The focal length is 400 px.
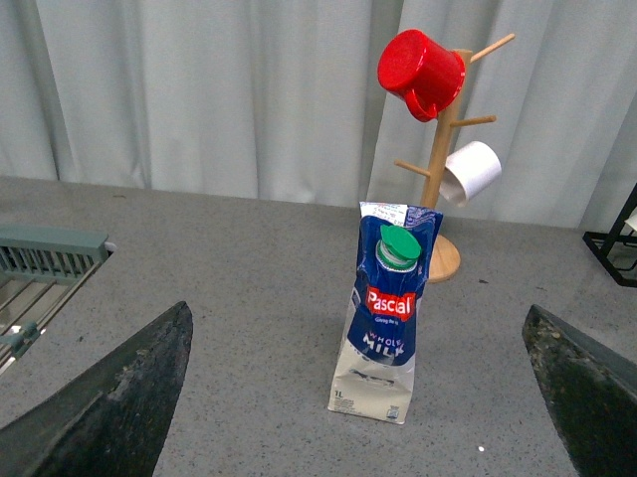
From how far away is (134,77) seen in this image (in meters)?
0.641

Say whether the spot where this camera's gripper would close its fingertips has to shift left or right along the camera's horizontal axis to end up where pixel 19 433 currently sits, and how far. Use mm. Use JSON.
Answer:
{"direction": "left", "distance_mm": 55}

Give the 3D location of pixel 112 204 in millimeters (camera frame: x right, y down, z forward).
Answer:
(-359, -71, 692)

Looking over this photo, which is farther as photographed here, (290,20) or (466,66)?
(290,20)

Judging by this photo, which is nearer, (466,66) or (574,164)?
(466,66)

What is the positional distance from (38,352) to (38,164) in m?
0.472

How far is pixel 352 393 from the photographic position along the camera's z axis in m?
0.358

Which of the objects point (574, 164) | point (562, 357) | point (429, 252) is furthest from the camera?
point (574, 164)

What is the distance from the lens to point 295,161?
0.688 m

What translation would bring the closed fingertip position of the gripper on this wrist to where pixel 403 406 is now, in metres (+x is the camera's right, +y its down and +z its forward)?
(0.067, 0.129, 0.257)

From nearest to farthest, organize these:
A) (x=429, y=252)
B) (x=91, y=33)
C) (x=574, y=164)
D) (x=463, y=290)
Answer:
(x=429, y=252)
(x=463, y=290)
(x=91, y=33)
(x=574, y=164)

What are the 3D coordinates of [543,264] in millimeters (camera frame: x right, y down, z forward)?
(350, 31, 611)

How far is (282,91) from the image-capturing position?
624 mm

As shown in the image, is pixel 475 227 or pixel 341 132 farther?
pixel 475 227

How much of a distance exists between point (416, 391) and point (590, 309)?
0.981ft

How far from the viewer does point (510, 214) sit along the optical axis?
2.322 ft

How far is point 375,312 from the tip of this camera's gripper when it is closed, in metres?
0.185

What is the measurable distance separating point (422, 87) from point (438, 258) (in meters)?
0.263

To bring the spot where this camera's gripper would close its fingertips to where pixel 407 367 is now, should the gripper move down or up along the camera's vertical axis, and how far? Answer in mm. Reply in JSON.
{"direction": "down", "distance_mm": 79}

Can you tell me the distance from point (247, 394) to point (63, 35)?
0.598m

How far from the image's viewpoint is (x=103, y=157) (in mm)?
715

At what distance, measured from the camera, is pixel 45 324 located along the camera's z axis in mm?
462

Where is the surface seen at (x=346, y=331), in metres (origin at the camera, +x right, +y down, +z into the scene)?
(0.023, 0.070, 0.323)

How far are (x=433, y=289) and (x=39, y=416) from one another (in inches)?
20.59

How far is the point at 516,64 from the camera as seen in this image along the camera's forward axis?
0.557m

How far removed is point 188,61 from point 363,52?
0.269 m

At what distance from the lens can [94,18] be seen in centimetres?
58.7
